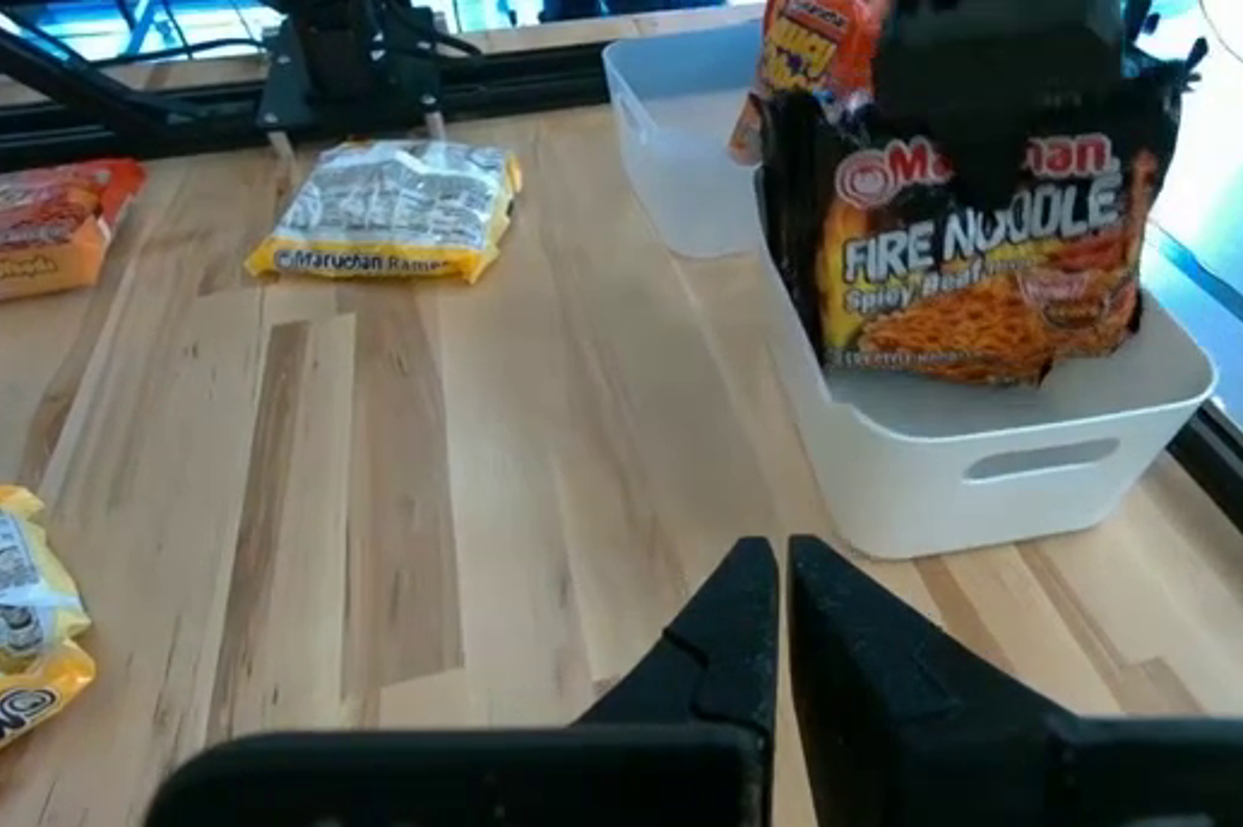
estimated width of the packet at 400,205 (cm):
12.6
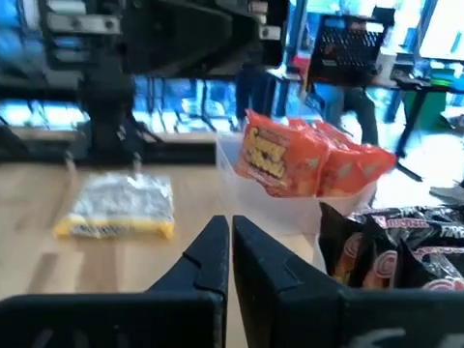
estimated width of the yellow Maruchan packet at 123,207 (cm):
11.9
